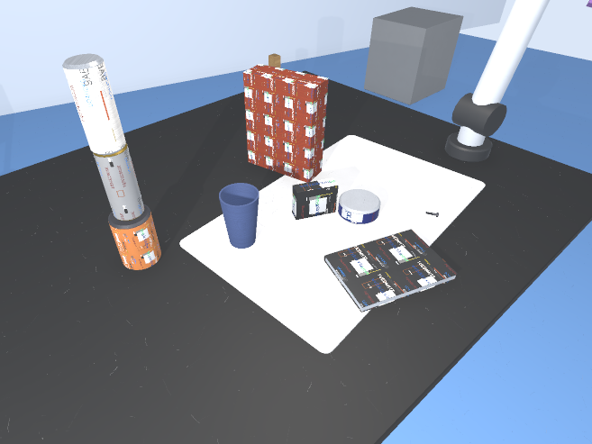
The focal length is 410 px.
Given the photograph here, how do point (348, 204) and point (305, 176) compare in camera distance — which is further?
point (305, 176)

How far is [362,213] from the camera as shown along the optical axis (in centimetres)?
83.0

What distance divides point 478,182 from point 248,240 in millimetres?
564

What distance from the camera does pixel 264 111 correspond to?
3.000 feet

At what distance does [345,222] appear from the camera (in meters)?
0.856

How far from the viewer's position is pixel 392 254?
30.23 inches

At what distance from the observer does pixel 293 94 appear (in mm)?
849

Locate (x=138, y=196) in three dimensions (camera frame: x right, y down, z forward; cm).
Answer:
(-26.6, -4.3, 66.6)

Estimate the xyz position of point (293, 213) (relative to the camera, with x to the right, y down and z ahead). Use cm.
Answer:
(-0.6, -1.7, 86.9)

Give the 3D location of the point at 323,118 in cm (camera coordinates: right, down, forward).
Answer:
(6.1, -22.9, 90.8)

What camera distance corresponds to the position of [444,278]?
72.5 centimetres

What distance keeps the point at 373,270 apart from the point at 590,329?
1.518 metres

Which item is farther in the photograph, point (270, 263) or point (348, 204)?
point (348, 204)

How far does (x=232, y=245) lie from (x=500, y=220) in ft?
1.814

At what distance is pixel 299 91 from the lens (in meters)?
0.838

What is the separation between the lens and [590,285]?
6.415ft

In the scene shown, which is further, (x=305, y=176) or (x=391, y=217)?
(x=305, y=176)

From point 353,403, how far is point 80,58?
597 millimetres

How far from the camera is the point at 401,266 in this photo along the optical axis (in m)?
0.745

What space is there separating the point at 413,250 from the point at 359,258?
0.104 metres

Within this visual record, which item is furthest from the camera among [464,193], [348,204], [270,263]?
[464,193]

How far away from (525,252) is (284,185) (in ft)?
1.640

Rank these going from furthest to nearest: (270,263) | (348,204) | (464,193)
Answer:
(464,193), (348,204), (270,263)
